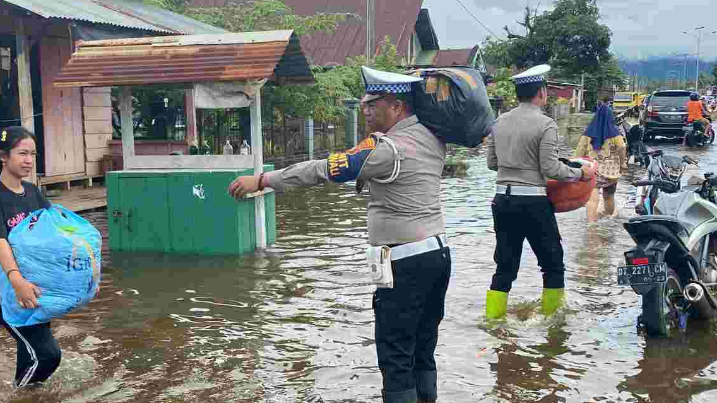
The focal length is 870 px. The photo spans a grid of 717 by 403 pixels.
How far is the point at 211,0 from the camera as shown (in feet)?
132

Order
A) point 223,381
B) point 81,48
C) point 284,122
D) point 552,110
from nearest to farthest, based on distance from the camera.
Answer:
point 223,381, point 81,48, point 284,122, point 552,110

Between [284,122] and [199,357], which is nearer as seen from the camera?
[199,357]

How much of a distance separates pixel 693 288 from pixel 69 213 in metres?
4.42

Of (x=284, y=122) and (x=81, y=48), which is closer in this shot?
(x=81, y=48)

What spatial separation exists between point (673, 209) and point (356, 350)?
9.26 feet

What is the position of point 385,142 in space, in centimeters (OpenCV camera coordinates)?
(14, -30, 448)

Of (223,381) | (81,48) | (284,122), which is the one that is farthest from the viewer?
(284,122)

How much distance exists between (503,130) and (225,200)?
4025 millimetres

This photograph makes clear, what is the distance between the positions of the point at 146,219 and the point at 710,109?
35.6m

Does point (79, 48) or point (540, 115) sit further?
point (79, 48)

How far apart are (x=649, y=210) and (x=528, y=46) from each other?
49178 millimetres

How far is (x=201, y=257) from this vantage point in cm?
965

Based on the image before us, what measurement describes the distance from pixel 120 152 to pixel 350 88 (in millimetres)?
7896

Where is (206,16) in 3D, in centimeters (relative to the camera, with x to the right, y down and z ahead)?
(-395, -480, 2243)

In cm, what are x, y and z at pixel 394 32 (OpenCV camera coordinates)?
(158, -755, 3903)

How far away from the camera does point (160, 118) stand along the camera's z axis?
56.7ft

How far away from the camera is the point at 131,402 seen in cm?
510

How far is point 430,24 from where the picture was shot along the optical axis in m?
43.6

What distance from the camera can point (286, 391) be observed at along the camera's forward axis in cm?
535

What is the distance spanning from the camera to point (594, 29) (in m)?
54.0

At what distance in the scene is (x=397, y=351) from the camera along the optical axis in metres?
4.53

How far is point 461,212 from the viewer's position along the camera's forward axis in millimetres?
13494
